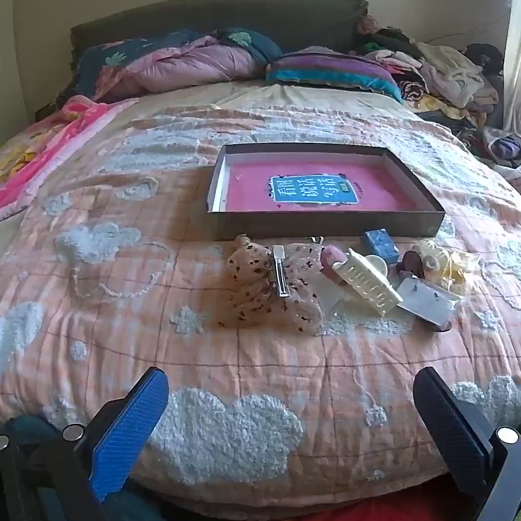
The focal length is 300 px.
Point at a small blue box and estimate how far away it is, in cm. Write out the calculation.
Pixel: (376, 242)
Endpoints: (370, 230), (390, 264)
Size in the image = √((390 − 370)² + (264 − 230)²) = 39 px
Physical size ≈ 4.5 cm
Depth = focal length × physical size ÷ size in the image = 300 × 4.5 ÷ 39 = 34.6 cm
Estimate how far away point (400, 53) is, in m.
1.249
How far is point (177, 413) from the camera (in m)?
0.223
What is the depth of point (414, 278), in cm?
30.3
